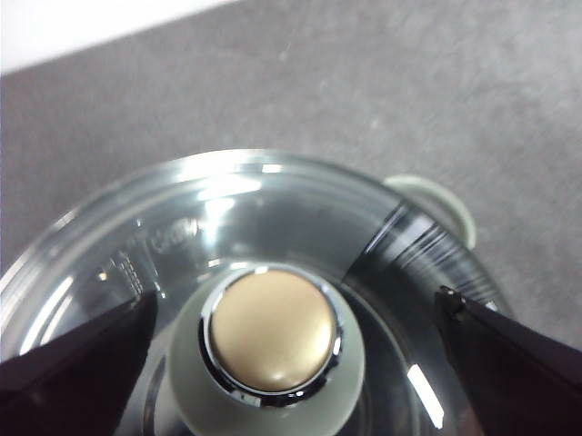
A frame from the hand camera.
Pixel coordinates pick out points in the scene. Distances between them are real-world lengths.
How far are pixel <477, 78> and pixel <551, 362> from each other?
Just about 52.0 cm.

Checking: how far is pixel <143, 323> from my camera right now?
Depth: 11.8 cm.

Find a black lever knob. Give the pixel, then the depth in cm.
I can't answer that: there isn't a black lever knob in the photo.

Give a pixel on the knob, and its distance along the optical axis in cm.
<267, 331>, 12.6 cm

